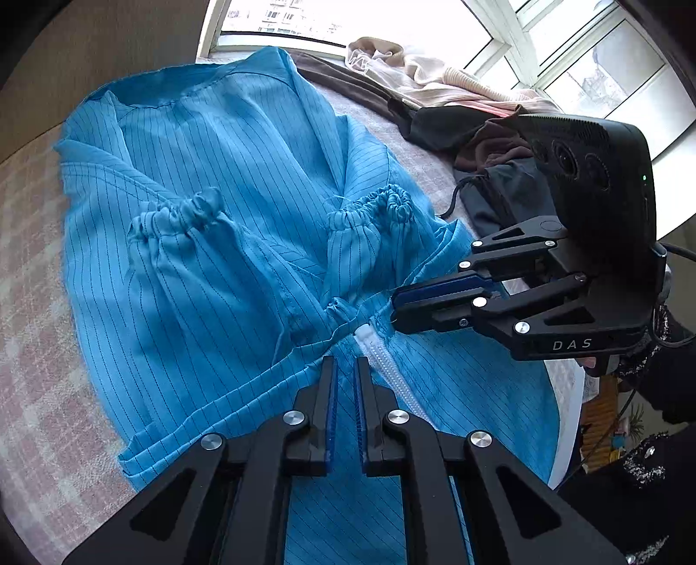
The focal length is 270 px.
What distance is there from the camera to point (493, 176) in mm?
267

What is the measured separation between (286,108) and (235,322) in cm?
15.5

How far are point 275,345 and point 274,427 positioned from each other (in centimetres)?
4.9

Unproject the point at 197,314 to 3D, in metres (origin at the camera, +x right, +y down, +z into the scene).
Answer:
(-0.064, 0.010, 0.104)

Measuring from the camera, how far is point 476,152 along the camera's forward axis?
293mm

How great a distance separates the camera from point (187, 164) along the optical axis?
0.120 metres

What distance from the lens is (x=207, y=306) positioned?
106 millimetres

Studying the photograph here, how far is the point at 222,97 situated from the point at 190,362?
17.4 centimetres

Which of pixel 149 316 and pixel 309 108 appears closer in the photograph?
pixel 149 316

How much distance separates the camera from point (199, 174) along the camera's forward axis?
0.121 meters

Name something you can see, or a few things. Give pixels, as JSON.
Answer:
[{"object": "pink checked cover", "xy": [34, 304]}]

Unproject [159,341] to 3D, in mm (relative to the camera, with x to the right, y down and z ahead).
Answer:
(-83, 22, 97)

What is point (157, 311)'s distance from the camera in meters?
0.098

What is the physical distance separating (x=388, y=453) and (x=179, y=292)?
10.2 cm

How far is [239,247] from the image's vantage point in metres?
0.112

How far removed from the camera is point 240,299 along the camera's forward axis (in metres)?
0.115

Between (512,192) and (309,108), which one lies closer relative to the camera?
(309,108)

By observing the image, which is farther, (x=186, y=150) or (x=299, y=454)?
(x=186, y=150)
